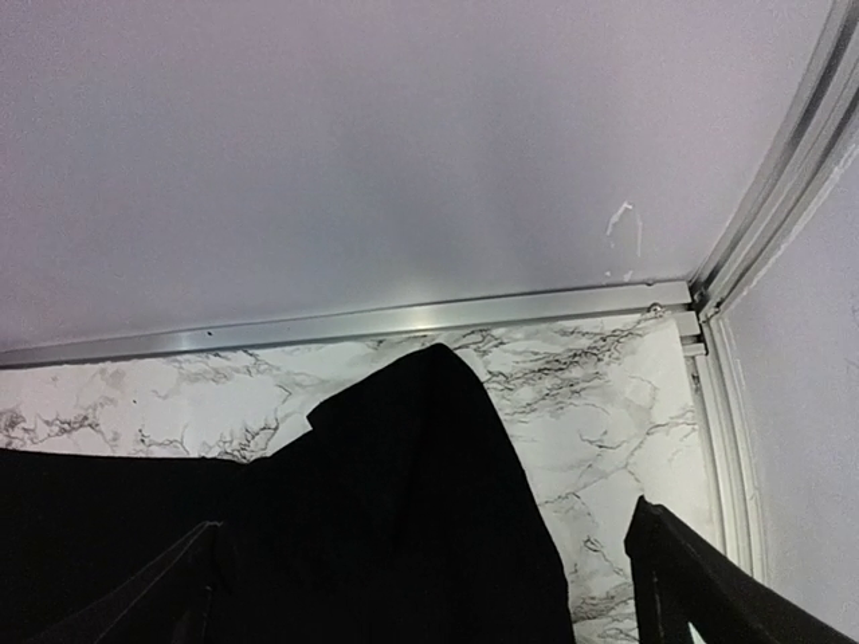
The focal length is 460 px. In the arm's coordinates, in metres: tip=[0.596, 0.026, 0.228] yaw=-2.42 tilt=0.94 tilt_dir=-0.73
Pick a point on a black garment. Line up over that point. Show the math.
Black garment: at (392, 526)
Where the gripper would land: (473, 543)
Offset right in the picture ≈ -0.055 m
Offset up in the picture ≈ 0.012 m
Picture right, in the arm's axes = (cos(yaw), sin(yaw)) = (cos(-2.42), sin(-2.42)) = (-0.751, -0.661)
Picture up, in the arm's axes = (-sin(yaw), cos(yaw)) = (0.661, -0.751)
Move = offset right · picture right + offset up · picture up = -0.055 · (-0.751, -0.661) + 0.012 · (0.661, -0.751) = (0.049, 0.027) m
New position = tip + move = (0.596, 0.026) + (0.049, 0.027) = (0.645, 0.053) m
Length of the move = √(0.049² + 0.027²) = 0.056 m
Lined up to begin with (within 0.02 m)? 0.056 ≥ 0.02, so no
